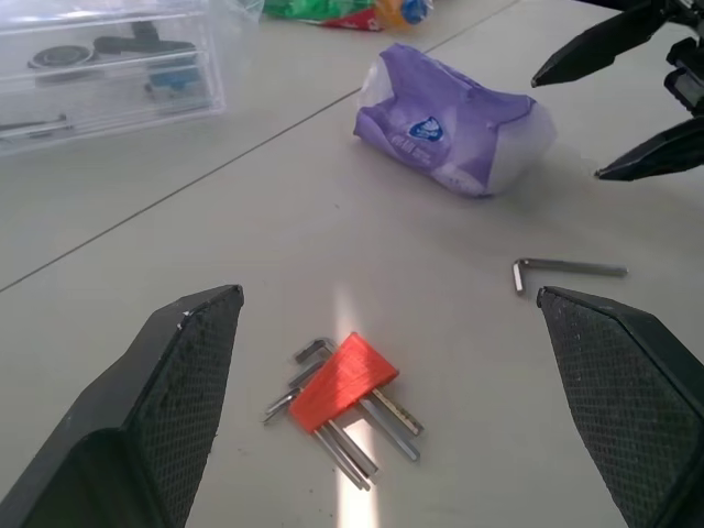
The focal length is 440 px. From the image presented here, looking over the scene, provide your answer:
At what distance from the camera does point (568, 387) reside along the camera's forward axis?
0.09 metres

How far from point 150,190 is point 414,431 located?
224 mm

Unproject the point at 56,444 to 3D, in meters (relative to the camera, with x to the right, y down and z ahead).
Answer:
(-0.037, 0.023, 0.054)

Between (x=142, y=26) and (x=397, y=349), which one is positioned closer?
(x=397, y=349)

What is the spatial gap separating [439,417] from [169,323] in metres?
0.14

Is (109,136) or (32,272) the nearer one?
(32,272)

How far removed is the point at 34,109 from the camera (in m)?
0.30

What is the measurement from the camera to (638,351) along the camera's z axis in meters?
0.07

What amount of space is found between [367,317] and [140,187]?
0.591ft

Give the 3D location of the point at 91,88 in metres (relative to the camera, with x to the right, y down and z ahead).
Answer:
(-0.187, -0.128, 0.309)

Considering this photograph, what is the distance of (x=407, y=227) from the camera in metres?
0.27

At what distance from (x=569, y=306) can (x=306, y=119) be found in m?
0.31

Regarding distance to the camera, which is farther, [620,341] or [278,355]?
[278,355]

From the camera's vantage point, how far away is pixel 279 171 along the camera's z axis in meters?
0.30

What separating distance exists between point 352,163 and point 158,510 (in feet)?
0.91

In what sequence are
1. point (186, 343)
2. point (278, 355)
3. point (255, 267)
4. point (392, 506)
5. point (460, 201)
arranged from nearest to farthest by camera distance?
point (186, 343), point (392, 506), point (278, 355), point (255, 267), point (460, 201)

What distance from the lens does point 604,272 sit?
0.25 meters

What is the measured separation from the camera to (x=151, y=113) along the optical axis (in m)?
0.33

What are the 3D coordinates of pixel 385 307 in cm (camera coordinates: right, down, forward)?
(1.8, 2.2, 22.6)

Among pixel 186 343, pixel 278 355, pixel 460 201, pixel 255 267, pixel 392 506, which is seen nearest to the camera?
pixel 186 343

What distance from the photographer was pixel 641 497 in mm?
68

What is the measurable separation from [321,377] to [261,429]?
0.03m

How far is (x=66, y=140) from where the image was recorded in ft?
1.04
